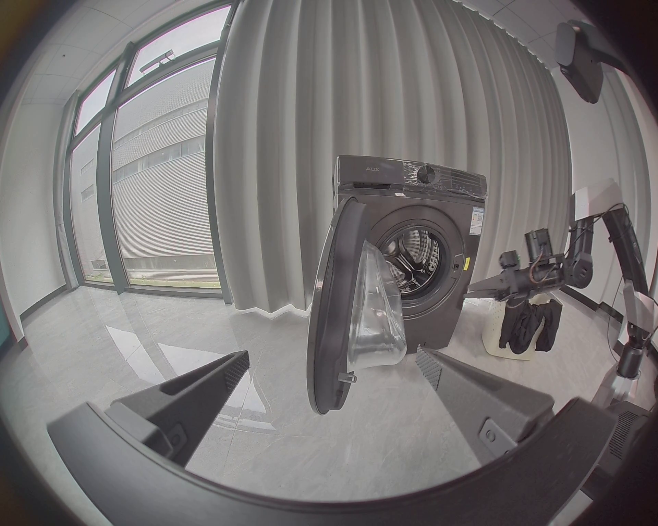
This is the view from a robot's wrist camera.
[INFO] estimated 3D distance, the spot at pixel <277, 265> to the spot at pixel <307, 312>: 36.6 cm
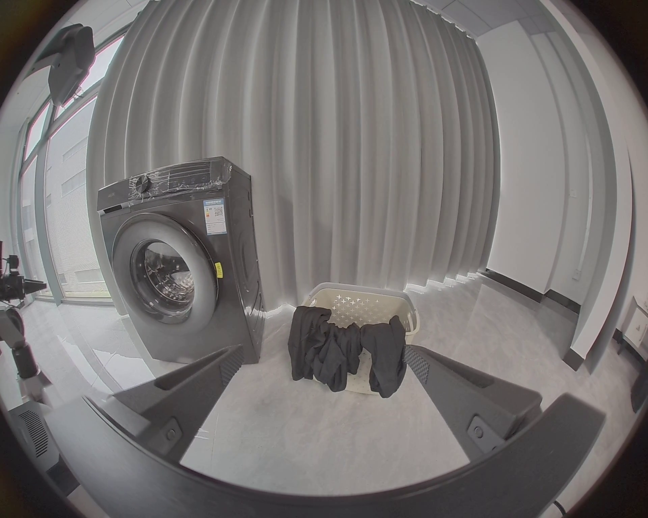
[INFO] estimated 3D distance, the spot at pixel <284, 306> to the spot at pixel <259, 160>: 91.5 cm
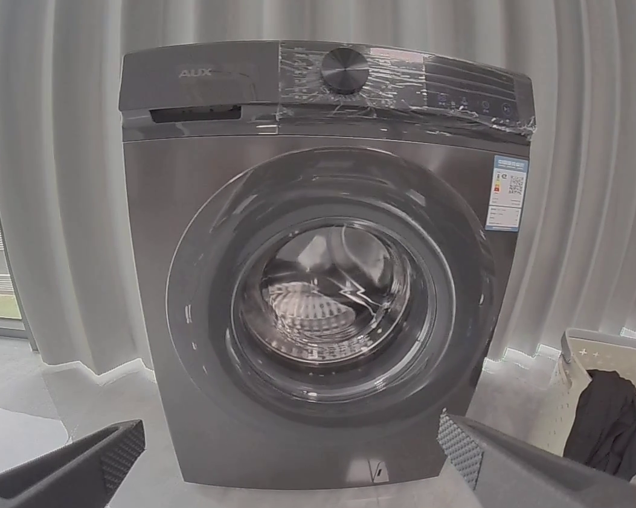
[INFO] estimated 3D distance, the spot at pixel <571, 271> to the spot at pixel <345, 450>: 112.9 cm
